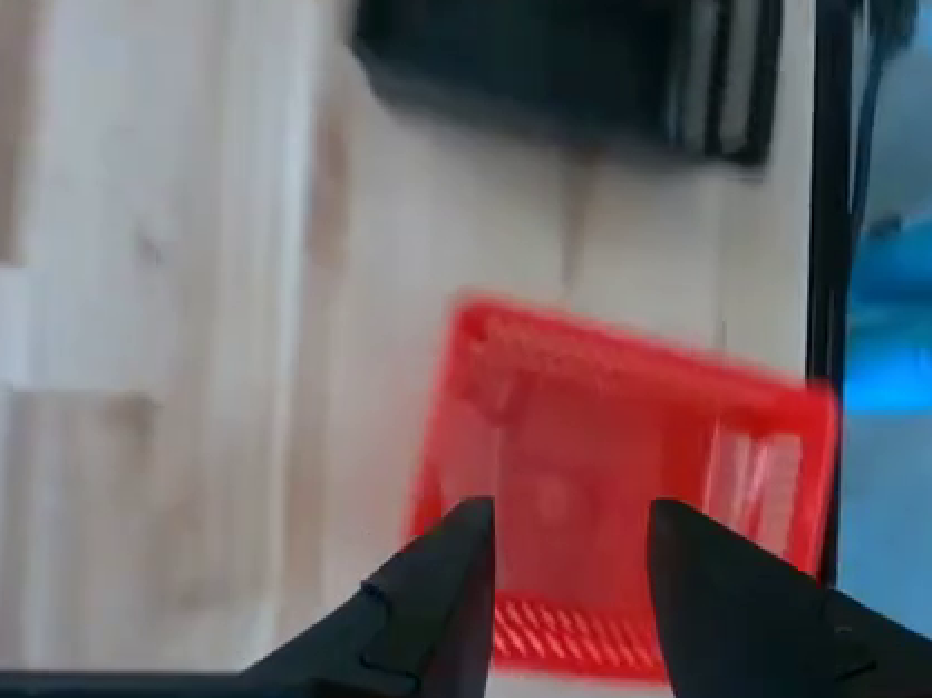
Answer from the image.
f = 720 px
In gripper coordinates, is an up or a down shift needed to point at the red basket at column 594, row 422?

For pointing at the red basket at column 594, row 422, the required vertical shift in the end effector's frame is down.

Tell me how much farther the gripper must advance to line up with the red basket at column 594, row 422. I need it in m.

For the fingertips to be even with the red basket at column 594, row 422, the arm must advance 0.181 meters.

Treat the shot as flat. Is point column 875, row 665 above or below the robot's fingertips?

In the shot, point column 875, row 665 is below the robot's fingertips.

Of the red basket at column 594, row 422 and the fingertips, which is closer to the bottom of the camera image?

The fingertips are closer to the bottom edge than the red basket at column 594, row 422.

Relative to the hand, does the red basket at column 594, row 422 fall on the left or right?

To bring the tool in line with the red basket at column 594, row 422, nudge it right.

